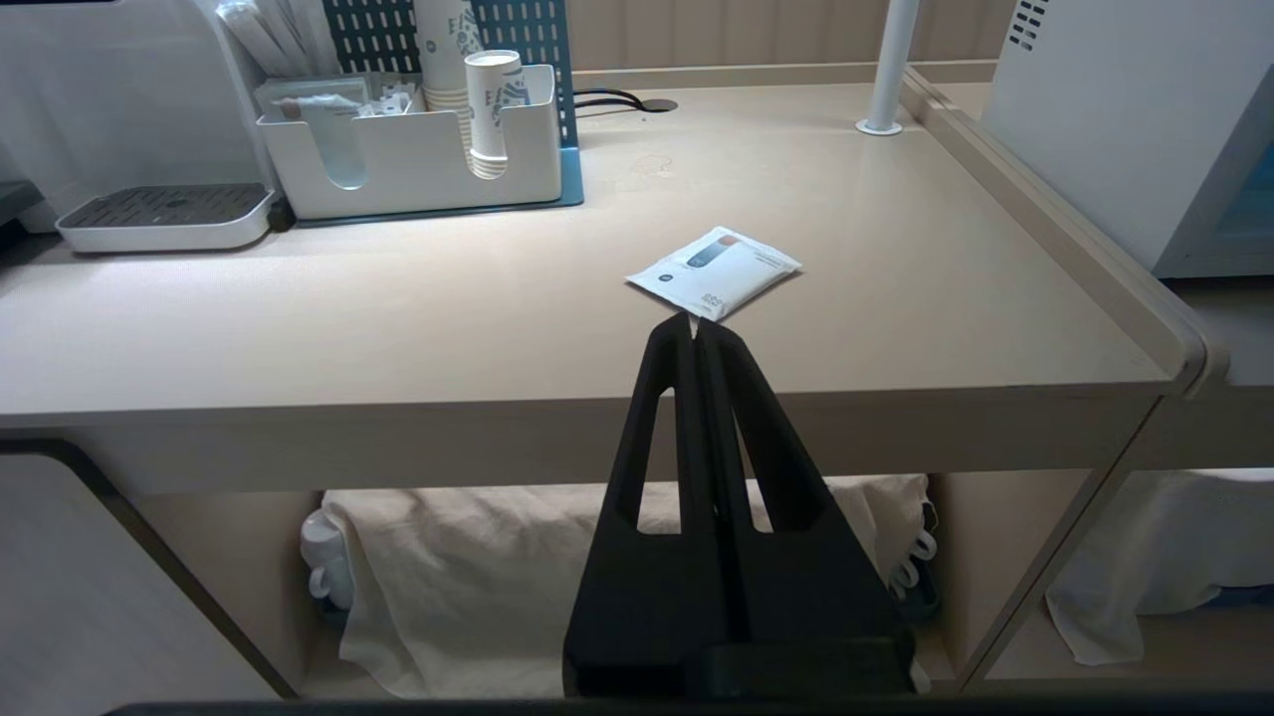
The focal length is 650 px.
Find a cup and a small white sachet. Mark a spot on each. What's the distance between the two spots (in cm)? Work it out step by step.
Cup: pixel (493, 68), depth ≈ 60.4 cm
Small white sachet: pixel (728, 267), depth ≈ 56.7 cm
Offset in the image plane ≈ 28.8 cm
Depth offset = 60.4 - 56.7 = 3.7 cm
Distance = √(offset in the image plane² + depth offset²) = √(28.8² + 3.7²) = 29.0 cm
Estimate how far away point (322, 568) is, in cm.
76.2
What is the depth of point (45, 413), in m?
0.457
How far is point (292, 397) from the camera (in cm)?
46.1
